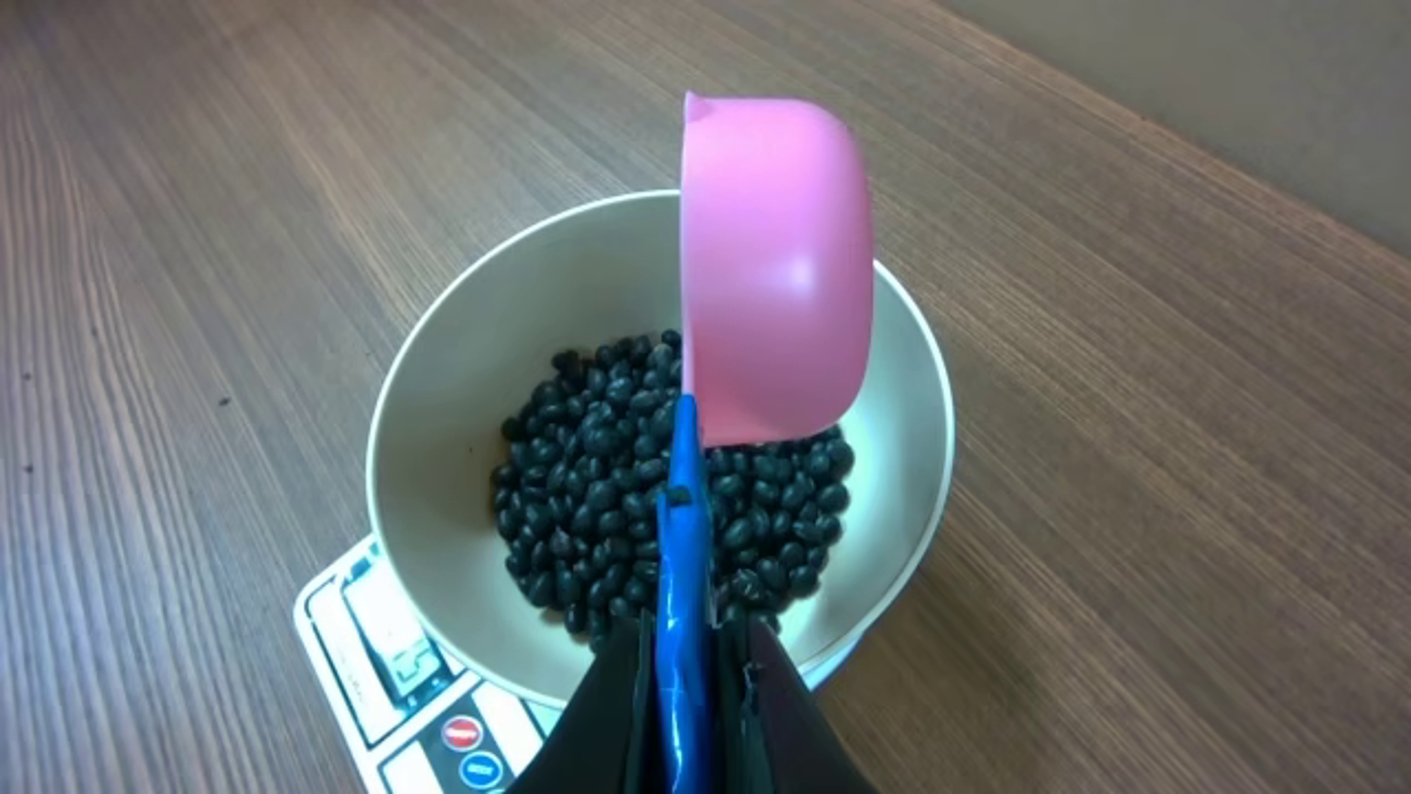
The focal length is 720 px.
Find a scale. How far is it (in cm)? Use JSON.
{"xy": [444, 735], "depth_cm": 24.6}
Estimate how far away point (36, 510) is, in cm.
33.4
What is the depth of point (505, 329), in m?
0.254
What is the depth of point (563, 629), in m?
0.232
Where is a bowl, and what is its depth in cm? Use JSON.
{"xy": [576, 285], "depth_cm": 26.2}
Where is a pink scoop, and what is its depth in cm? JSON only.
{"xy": [777, 210], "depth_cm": 12.4}
